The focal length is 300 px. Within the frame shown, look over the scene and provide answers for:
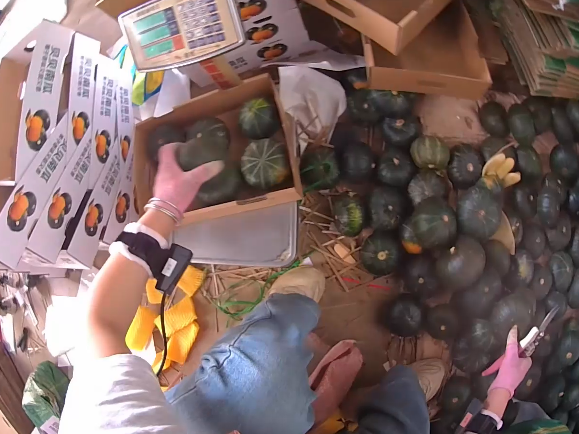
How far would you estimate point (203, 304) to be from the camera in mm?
712

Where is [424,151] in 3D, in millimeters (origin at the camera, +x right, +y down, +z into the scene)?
(286, -134, 555)

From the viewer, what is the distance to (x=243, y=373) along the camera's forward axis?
25.0cm

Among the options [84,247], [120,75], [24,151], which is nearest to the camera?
[24,151]

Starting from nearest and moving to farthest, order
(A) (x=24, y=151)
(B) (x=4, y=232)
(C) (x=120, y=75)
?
1. (B) (x=4, y=232)
2. (A) (x=24, y=151)
3. (C) (x=120, y=75)

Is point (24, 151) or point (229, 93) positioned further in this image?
point (229, 93)

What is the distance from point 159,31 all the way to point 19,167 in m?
0.36

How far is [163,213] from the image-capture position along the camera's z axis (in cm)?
39.4

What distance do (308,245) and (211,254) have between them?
0.734ft

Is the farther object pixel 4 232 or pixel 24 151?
pixel 24 151

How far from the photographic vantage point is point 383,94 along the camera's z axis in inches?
21.81

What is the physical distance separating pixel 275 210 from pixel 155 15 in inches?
17.82

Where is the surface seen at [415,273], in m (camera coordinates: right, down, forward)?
(0.275, 0.114, 0.582)

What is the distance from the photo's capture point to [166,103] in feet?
2.53

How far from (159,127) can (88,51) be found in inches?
10.50

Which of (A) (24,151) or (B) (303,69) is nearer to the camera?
(A) (24,151)

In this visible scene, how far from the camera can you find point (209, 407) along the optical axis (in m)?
0.23

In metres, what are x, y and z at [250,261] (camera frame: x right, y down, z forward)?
(-0.082, 0.096, 0.622)

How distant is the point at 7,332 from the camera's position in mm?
881

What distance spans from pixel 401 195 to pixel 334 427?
55.8 centimetres

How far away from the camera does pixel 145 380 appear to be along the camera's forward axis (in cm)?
19.1

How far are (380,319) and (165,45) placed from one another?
0.72 m

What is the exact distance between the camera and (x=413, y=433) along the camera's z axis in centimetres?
27.5
